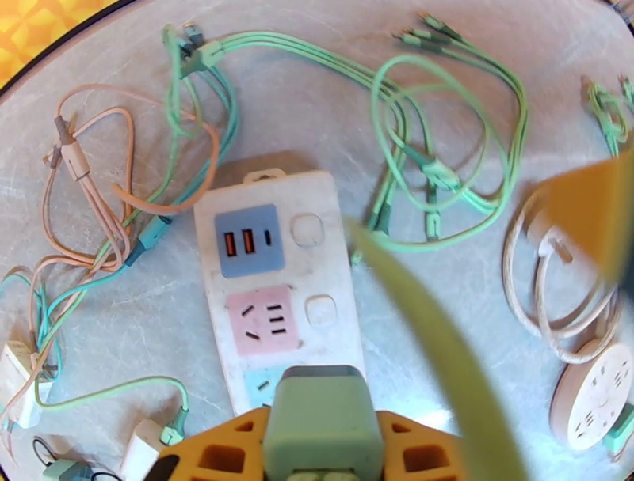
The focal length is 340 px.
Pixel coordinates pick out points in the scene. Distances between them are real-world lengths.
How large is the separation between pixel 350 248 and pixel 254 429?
137 millimetres

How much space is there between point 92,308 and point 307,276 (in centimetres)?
16.3

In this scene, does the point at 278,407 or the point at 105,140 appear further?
the point at 105,140

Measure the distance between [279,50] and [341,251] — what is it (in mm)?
152

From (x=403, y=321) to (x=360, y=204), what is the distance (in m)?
0.08

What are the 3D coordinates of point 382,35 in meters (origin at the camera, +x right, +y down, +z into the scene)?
(0.048, -0.164, 0.204)

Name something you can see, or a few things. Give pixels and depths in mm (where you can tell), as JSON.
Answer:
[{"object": "white power strip", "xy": [269, 293], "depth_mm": 170}, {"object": "sage-green plug", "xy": [321, 419], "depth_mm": 63}, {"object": "round white socket", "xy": [598, 395]}]

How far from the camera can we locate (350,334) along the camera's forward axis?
173 mm

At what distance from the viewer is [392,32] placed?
0.672ft

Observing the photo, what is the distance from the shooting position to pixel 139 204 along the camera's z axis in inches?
6.55

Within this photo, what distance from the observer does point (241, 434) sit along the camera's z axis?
72 mm

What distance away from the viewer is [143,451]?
16.9cm

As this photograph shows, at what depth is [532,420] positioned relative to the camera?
204mm

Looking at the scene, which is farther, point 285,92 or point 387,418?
point 285,92

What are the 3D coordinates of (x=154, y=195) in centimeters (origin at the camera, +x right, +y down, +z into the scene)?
(-10.7, -3.8, 19.5)

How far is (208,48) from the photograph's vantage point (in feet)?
0.51

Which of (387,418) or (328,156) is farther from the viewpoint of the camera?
(328,156)

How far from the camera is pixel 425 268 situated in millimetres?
203
